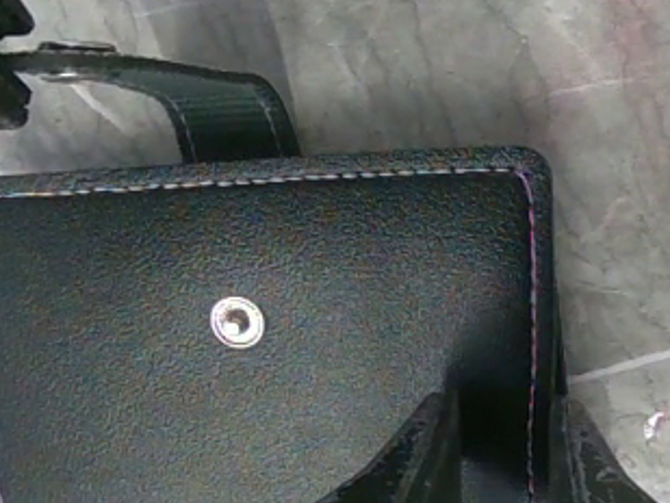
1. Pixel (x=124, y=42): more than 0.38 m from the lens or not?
No
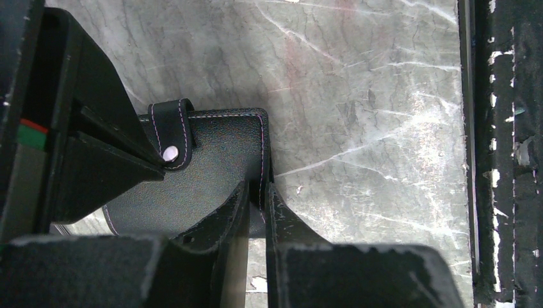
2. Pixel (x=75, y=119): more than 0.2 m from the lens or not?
No
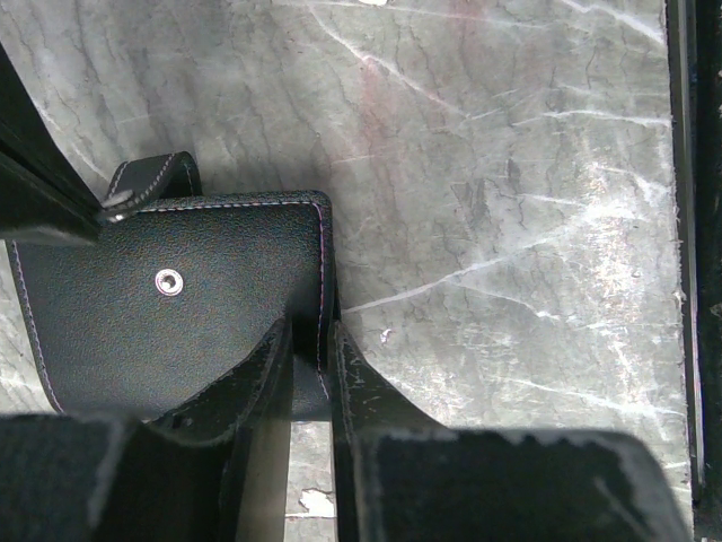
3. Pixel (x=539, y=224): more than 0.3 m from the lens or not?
No
